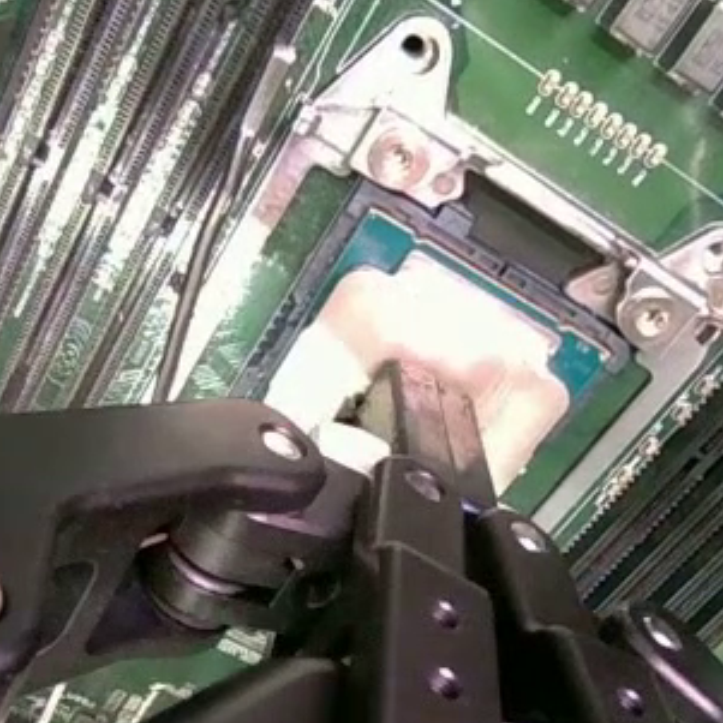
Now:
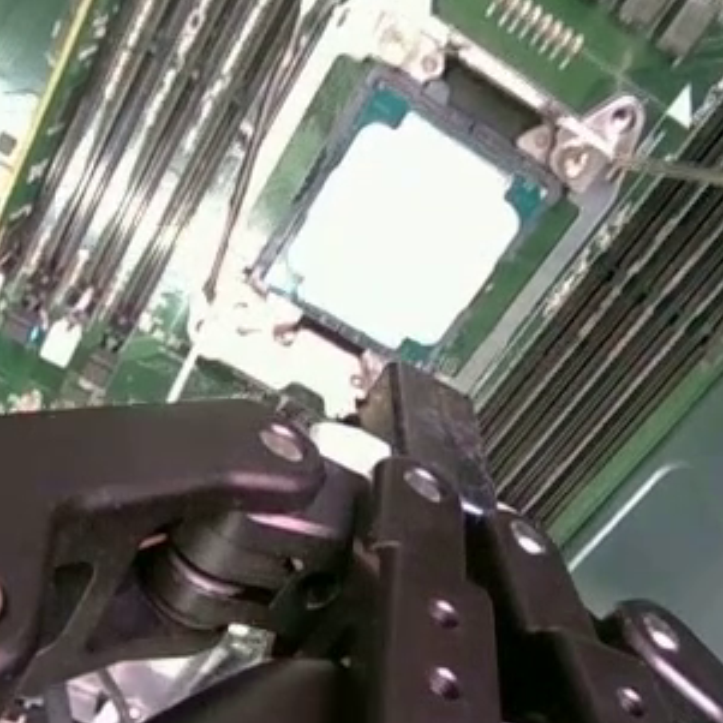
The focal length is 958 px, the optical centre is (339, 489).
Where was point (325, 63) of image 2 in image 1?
[292, 179]
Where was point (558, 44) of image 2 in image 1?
[631, 154]
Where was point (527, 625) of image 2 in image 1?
on the gripper
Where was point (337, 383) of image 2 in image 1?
hidden
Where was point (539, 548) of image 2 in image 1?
on the gripper
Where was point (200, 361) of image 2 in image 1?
hidden
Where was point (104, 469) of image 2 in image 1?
on the gripper
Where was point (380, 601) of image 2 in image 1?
on the gripper
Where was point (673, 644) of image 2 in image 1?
on the gripper
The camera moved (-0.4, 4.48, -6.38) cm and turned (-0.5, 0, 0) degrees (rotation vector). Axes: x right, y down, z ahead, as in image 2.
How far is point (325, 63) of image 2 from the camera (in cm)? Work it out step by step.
Match in image 1: (292, 179)
Lens distortion: small
With the camera's turn undone = (292, 179) rotated by (0.5, 0, 0) degrees = (292, 170)
Shift in y = 170 - 63 = 107 px
Pixels from centre = 170 - 489 = -319 px
Depth = (focal length × move down - pixels from centre × move ahead) / shift = (958 × 4.48 - (-319) × (-6.38)) / 107 = (4291.84 - 2035.22) / 107 = 2256.62 / 107 = 21.1 cm
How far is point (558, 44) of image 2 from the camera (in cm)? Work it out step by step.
Match in image 1: (631, 154)
Lens distortion: small
With the camera's turn undone = (631, 154) rotated by (0.5, 0, 0) degrees = (632, 145)
Shift in y = 145 - 44 = 101 px
Pixels from centre = 145 - 489 = -344 px
Depth = (focal length × move down - pixels from centre × move ahead) / shift = (958 × 4.48 - (-344) × (-6.38)) / 101 = (4291.84 - 2194.72) / 101 = 2097.12 / 101 = 20.8 cm
